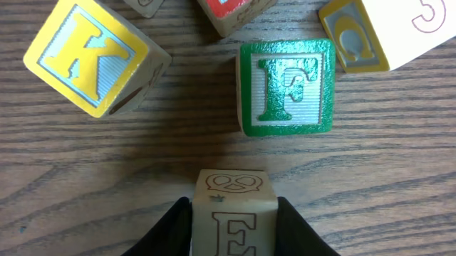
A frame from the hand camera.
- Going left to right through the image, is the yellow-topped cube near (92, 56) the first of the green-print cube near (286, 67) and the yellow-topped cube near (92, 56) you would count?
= yes
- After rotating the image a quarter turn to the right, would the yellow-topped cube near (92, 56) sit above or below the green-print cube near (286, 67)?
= above
